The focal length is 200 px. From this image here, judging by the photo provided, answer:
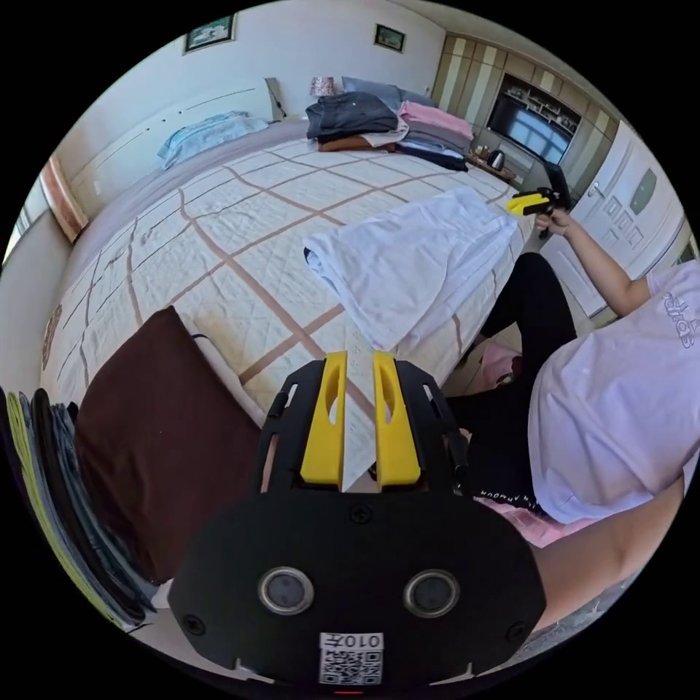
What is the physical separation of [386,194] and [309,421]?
1.570 feet

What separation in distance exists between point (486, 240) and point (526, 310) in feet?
0.868

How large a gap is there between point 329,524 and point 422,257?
331mm

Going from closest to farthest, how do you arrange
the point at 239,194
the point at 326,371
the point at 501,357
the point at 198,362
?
the point at 326,371 → the point at 198,362 → the point at 239,194 → the point at 501,357

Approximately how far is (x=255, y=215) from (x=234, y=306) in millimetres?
214

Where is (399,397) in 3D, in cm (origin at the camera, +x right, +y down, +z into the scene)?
(2.1, 1.8, 9.0)

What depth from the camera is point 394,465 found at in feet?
0.213

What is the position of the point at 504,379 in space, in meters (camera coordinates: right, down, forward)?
(0.406, 0.059, 0.462)

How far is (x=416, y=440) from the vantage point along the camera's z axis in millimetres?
72

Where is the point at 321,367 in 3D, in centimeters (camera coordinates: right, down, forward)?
(-1.7, 0.5, 10.8)

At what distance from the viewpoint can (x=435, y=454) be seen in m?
0.067

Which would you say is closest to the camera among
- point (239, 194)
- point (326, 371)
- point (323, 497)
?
point (323, 497)

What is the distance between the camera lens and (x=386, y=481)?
0.200 ft

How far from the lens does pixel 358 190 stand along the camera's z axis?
351mm

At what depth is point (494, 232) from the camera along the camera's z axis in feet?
1.132

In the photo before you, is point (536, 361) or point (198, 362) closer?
point (198, 362)

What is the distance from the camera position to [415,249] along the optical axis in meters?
0.288

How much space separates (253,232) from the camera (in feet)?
0.892

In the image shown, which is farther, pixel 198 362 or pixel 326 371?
pixel 198 362

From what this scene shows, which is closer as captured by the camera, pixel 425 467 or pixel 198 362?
pixel 425 467

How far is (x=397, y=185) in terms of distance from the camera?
0.384m

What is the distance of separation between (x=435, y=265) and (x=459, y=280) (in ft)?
0.145

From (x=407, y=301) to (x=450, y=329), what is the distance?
0.237 feet
